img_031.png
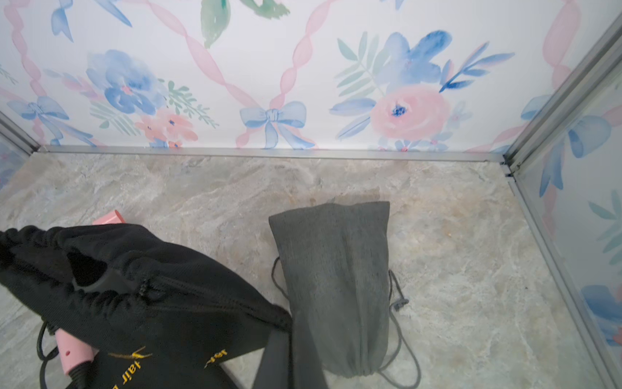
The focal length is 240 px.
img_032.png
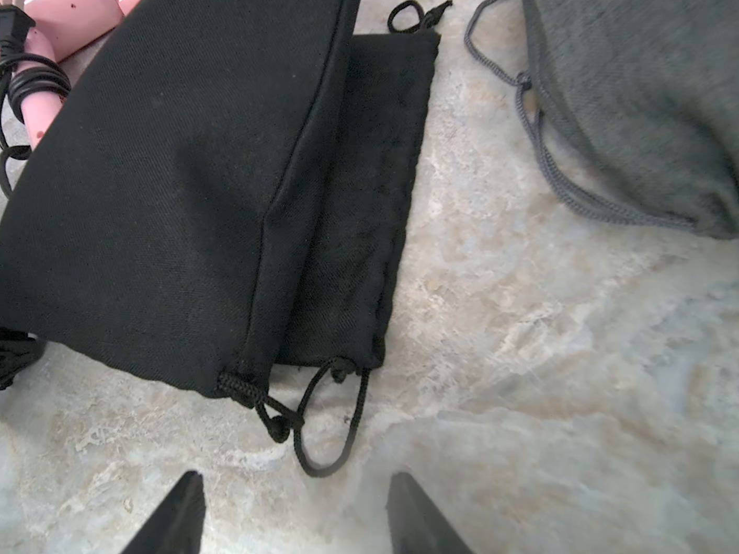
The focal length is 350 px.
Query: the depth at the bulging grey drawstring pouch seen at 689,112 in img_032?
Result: 17.3 centimetres
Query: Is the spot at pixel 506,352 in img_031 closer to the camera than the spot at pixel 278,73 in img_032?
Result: no
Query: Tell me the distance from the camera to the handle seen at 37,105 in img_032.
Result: 22.5 centimetres
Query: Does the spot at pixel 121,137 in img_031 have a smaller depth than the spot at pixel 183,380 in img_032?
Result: no
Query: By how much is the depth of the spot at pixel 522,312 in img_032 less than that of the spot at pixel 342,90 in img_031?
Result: 22.3 centimetres
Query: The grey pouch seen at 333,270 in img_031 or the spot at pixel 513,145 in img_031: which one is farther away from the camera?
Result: the spot at pixel 513,145 in img_031
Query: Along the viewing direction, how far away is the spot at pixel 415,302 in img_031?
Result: 40.4 centimetres
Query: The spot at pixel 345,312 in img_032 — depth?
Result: 20.3 centimetres
